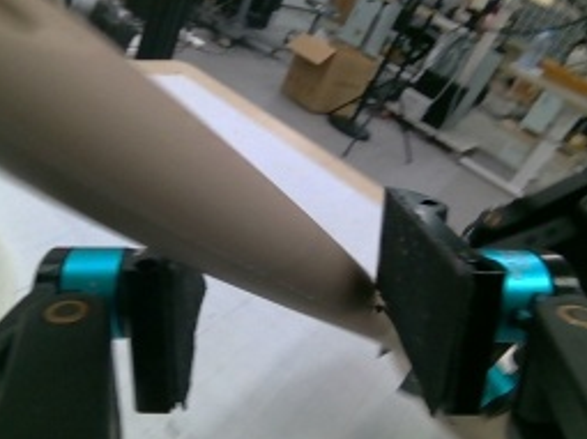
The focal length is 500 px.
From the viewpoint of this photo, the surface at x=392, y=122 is 3.56 meters away.
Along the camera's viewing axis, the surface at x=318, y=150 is 0.66 meters out.
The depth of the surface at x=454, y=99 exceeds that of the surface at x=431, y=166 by 0.47 meters.
